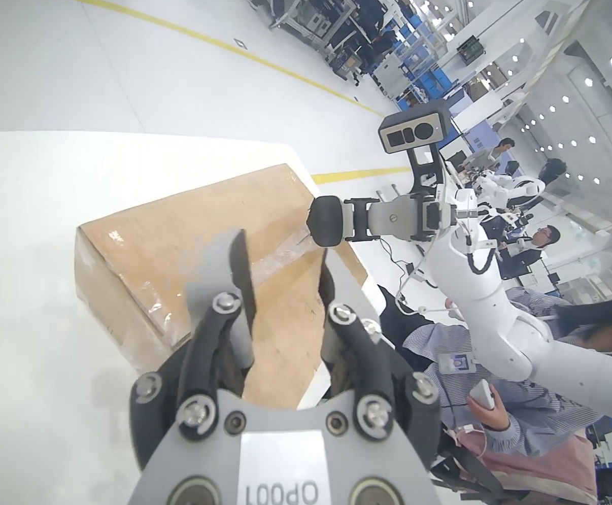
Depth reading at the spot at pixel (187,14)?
1917 millimeters
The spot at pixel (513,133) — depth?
5740 millimeters
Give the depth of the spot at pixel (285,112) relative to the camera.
2364 millimeters
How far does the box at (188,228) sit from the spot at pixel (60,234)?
213 millimeters
